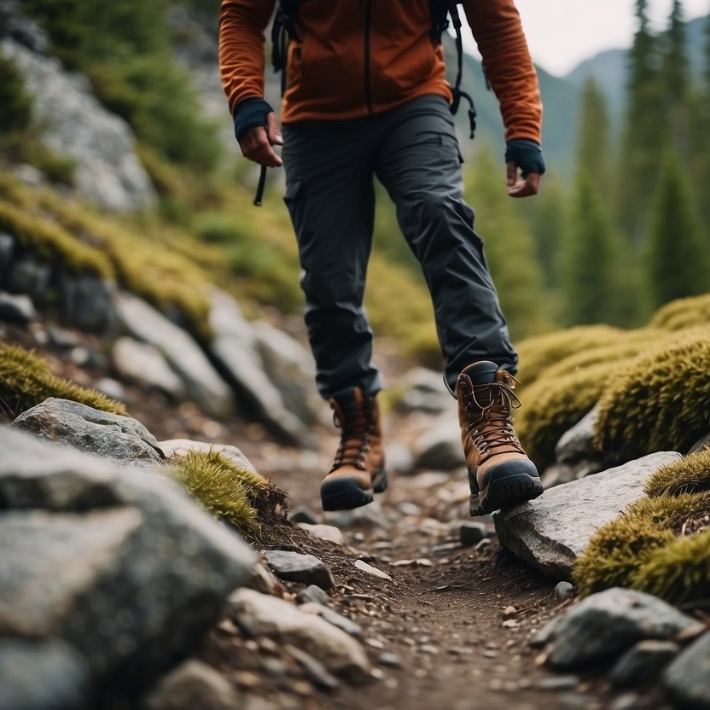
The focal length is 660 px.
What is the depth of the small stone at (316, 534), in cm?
350.2
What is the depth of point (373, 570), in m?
2.954
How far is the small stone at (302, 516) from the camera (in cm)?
398.4
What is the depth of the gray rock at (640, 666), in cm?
172.3
